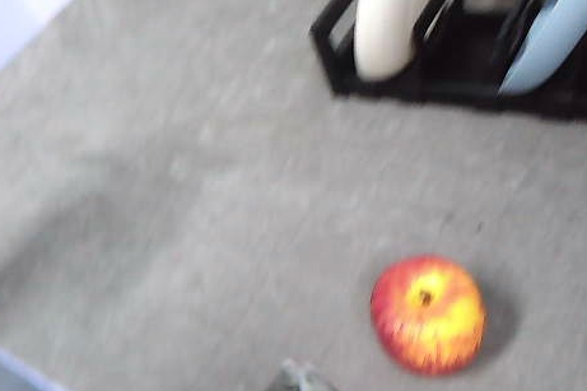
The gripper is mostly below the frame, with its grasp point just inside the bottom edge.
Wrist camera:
The arm's lateral step to align the jaws with the apple at pixel x=429, y=313 is 0.077 metres to the right.
To be level with the apple at pixel x=429, y=313, the gripper must still advance 0.190 metres.
